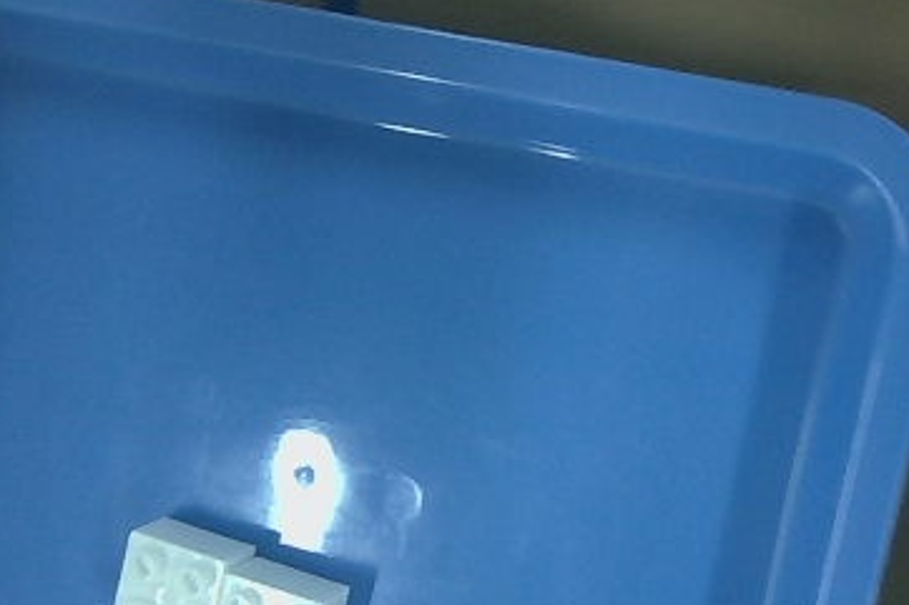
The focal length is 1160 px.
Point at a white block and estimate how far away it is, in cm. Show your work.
Position in the image: (177, 563)
Edges: (124, 569), (217, 600)
Apparent size = √((217 - 124)² + (600 - 569)²) = 98 px
True size ≈ 3.0 cm
Depth = focal length × true size / apparent size = 1160 × 3.0 / 98 = 35.5 cm
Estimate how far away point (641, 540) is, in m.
0.328
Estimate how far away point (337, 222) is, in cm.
34.0
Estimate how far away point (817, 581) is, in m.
0.299
